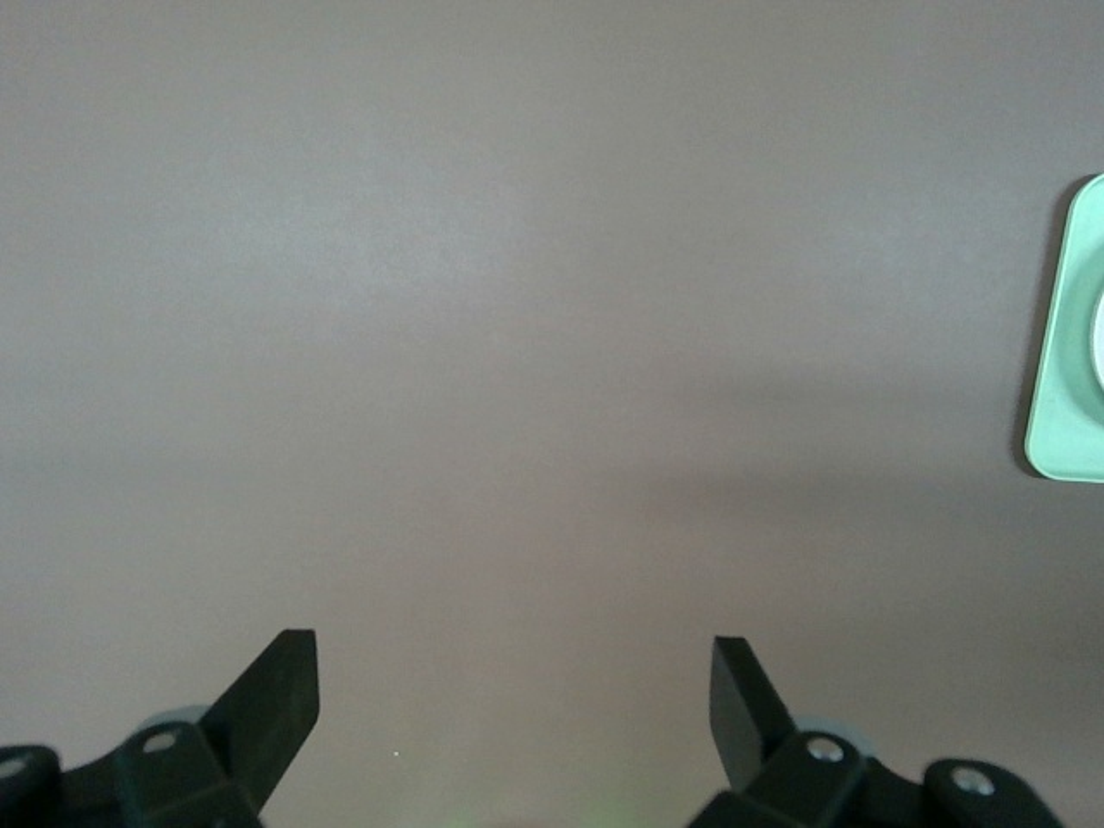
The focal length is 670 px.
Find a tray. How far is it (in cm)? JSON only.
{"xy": [1065, 344], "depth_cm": 58.1}
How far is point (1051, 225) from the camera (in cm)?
57.0
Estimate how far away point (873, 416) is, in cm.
60.3
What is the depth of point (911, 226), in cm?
57.4
